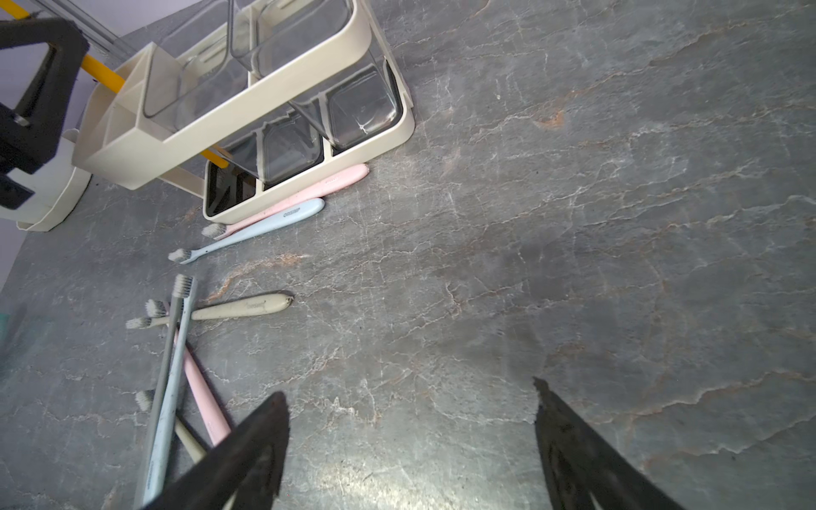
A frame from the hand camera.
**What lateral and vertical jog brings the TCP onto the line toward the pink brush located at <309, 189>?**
The end effector points straight at the pink brush located at <309, 189> after shifting 0.095 m left and 0.015 m up.

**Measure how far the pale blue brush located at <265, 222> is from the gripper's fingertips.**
The distance from the fingertips to the pale blue brush located at <265, 222> is 0.236 m.

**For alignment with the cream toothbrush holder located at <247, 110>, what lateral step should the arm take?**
The left-right offset of the cream toothbrush holder located at <247, 110> with respect to the end effector is 0.111 m left.

